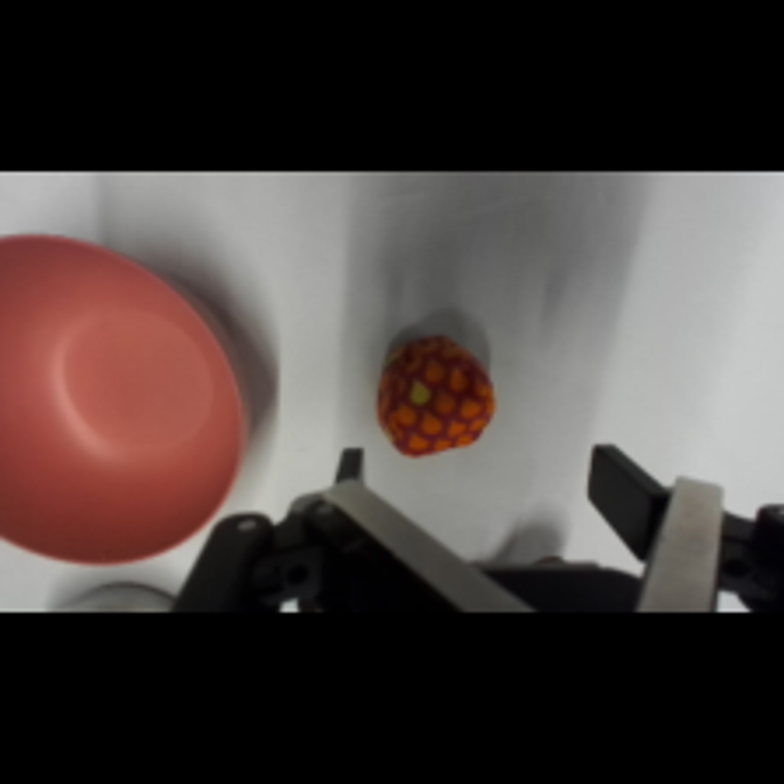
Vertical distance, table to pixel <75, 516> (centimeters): 3.6
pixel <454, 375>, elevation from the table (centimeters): 5.4
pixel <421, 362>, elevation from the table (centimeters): 4.7
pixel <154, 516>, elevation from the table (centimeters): 3.3
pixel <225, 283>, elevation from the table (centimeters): 0.0
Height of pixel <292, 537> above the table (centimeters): 16.8
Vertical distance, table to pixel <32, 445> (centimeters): 2.2
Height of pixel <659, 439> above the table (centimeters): 0.0
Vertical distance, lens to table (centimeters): 25.7
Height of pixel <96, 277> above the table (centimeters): 2.2
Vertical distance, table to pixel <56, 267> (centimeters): 3.2
